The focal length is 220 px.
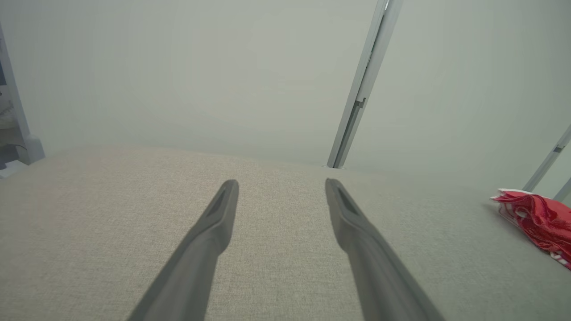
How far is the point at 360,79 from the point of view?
0.685 m

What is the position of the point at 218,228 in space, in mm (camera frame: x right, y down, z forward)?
(-24, 22, 80)

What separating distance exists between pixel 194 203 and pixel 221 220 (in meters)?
0.235

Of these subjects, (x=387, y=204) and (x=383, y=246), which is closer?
(x=383, y=246)

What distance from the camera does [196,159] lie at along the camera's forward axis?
416 millimetres

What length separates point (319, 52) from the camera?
2.052 feet

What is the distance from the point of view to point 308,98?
0.678 m

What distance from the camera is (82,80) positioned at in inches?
20.99

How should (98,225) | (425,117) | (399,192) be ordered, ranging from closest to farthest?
(98,225)
(399,192)
(425,117)

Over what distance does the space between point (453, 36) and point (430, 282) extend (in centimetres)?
75.4

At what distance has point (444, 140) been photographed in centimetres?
81.5

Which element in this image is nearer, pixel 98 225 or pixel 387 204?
pixel 98 225

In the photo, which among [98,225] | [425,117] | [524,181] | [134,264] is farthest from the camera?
[524,181]

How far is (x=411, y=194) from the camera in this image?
17.22 inches

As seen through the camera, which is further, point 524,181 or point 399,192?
point 524,181

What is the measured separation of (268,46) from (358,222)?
0.630 metres

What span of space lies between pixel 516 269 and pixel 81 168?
66.2 centimetres

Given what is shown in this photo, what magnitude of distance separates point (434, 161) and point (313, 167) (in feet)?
2.128

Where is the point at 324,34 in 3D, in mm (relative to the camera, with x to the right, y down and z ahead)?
(112, -372, 607)

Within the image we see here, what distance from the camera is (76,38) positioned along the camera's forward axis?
0.490m

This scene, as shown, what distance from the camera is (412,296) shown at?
0.172ft

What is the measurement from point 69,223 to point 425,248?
433 millimetres

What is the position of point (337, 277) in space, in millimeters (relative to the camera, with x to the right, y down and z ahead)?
(56, 115, 231)
